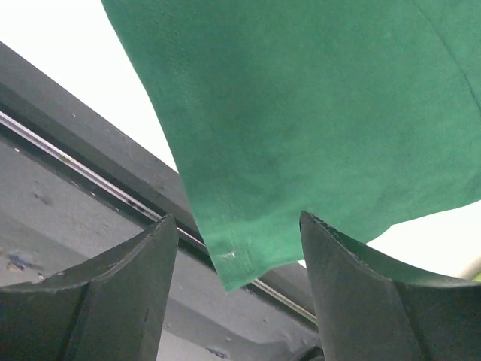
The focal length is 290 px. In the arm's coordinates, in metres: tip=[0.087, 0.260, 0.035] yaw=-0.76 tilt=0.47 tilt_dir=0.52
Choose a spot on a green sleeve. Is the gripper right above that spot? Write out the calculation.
Green sleeve: pixel (248, 150)
Where the gripper would land: (232, 195)
Gap right in the image ~ 0.010 m
Gap up in the image ~ 0.027 m
Image right, in the arm's axes = (cos(yaw), sin(yaw)) = (cos(-0.76), sin(-0.76)) = (0.725, -0.689)
Image up, in the arm's axes = (-sin(yaw), cos(yaw)) = (0.689, 0.725)
Move = gap right * image right + gap up * image up = 0.010 * (0.725, -0.689) + 0.027 * (0.689, 0.725) = (0.026, 0.013) m
New position = tip + move = (0.087, 0.260) + (0.026, 0.013) = (0.113, 0.273) m
Length of the move = sqrt(0.026**2 + 0.013**2) = 0.029 m
Lined up (within 0.02 m)? 0.029 >= 0.02, so no
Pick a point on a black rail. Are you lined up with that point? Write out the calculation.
Black rail: pixel (68, 128)
Where the gripper would land: (232, 195)
Gap right in the image ~ -0.082 m
Gap up in the image ~ 0.044 m
Image right, in the arm's axes = (cos(yaw), sin(yaw)) = (cos(-0.76), sin(-0.76)) = (0.725, -0.689)
Image up, in the arm's axes = (-sin(yaw), cos(yaw)) = (0.689, 0.725)
Move = gap right * image right + gap up * image up = -0.082 * (0.725, -0.689) + 0.044 * (0.689, 0.725) = (-0.029, 0.088) m
New position = tip + move = (0.087, 0.260) + (-0.029, 0.088) = (0.058, 0.348) m
Length of the move = sqrt((-0.029)**2 + 0.088**2) = 0.093 m
Lined up (within 0.02 m)? 0.093 >= 0.02, so no
